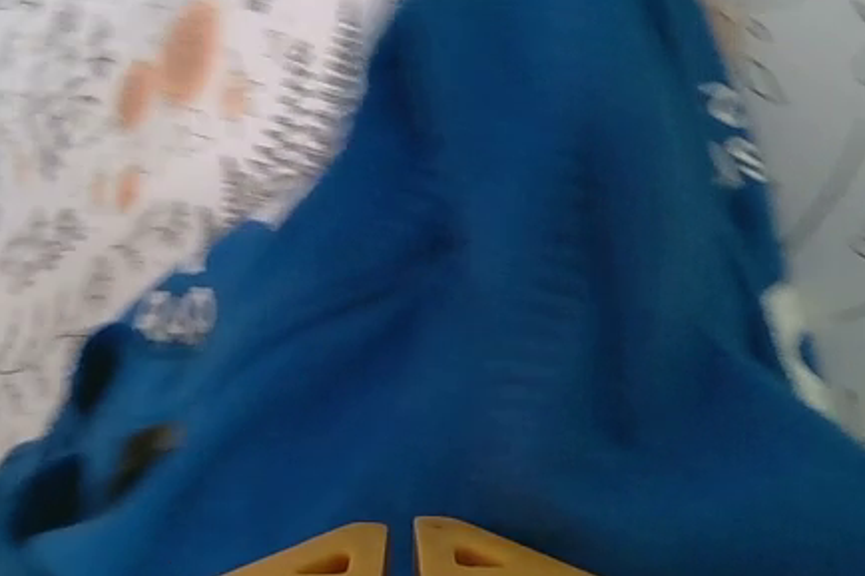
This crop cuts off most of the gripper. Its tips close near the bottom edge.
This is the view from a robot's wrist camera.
the cloth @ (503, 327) side-to-side offset from the gripper axis (centimetres; use signs: + is right)	1.1
the cloth ahead of fingertips along the gripper's axis (centimetres)	0.6
the cloth up/down offset (gripper frame) (centimetres; count down as positive)	-2.9
